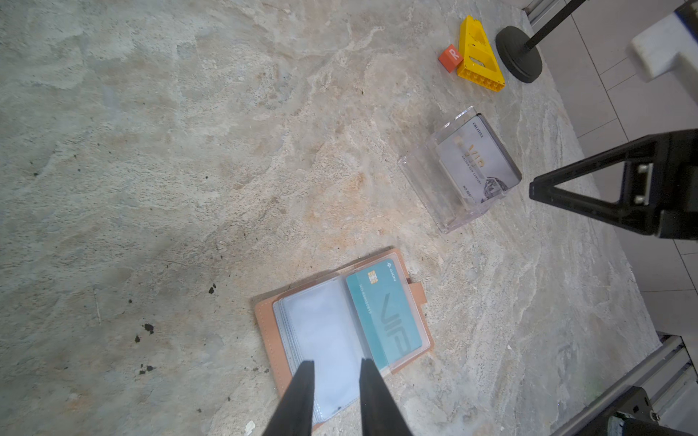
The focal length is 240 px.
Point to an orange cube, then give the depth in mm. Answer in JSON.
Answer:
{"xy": [450, 57], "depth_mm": 378}

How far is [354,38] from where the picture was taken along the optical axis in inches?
12.77

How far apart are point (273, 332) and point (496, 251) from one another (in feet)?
0.983

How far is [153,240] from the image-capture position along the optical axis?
0.608ft

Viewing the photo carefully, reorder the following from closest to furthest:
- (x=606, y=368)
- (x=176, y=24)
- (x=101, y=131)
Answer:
(x=101, y=131)
(x=176, y=24)
(x=606, y=368)

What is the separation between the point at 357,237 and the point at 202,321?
0.492ft

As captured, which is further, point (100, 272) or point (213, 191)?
point (213, 191)

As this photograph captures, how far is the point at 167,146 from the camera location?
0.206 meters

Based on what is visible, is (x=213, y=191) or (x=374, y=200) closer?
(x=213, y=191)

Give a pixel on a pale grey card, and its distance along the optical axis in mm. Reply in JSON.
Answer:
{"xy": [475, 162], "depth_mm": 285}

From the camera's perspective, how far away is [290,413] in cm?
6.6

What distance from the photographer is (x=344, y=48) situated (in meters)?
0.312

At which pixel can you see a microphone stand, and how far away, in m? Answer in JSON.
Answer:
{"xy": [517, 52], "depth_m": 0.461}

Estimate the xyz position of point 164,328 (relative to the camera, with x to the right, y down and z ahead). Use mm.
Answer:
(-125, 66, 175)

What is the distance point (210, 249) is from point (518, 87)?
1.921 ft

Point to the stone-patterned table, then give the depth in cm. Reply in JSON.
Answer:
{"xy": [151, 150], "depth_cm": 20.0}

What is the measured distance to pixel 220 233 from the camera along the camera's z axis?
0.670 feet

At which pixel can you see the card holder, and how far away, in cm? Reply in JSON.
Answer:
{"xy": [321, 339], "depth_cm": 20.1}

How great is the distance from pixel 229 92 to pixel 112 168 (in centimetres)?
11.8

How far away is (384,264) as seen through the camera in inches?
9.48

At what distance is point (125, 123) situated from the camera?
198 mm

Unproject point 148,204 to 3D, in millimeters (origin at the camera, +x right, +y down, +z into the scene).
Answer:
(-149, -19, 190)

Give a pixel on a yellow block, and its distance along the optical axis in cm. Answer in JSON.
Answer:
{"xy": [480, 52], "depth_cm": 41.4}
